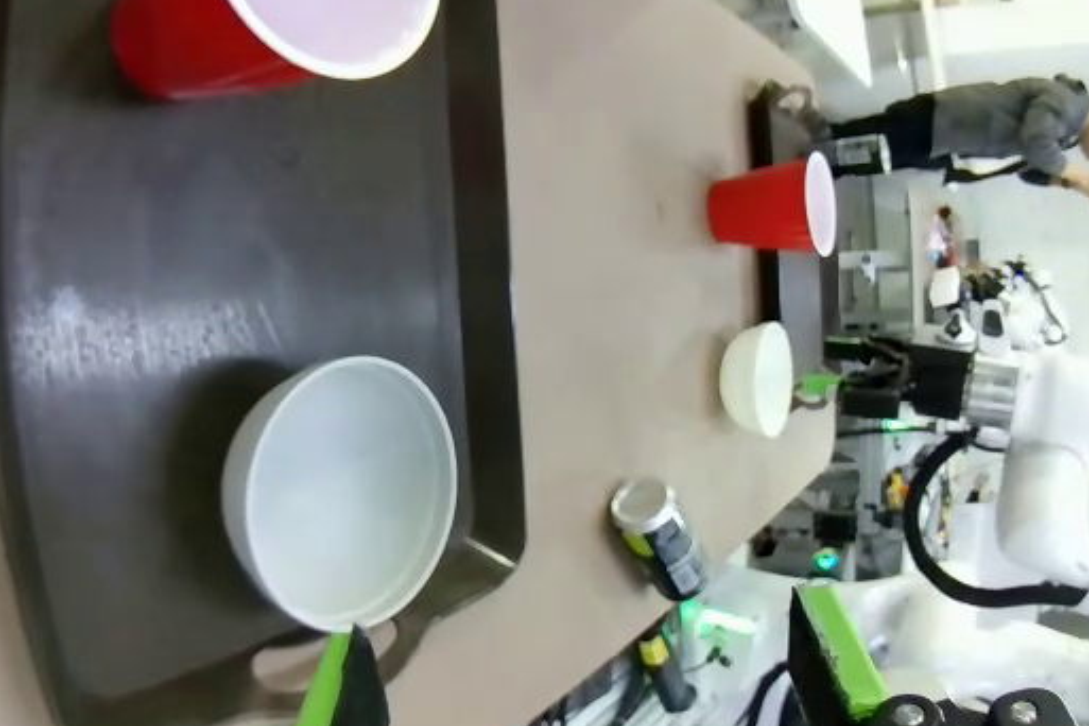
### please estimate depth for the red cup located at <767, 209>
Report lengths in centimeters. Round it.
69 cm.

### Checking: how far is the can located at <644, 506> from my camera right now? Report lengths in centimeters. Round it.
56 cm.

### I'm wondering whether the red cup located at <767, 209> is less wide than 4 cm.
No.

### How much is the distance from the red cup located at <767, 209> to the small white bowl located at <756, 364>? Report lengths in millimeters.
145 mm.

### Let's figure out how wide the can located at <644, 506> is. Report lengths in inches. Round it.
2 in.

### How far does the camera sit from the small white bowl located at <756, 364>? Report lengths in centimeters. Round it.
71 cm.

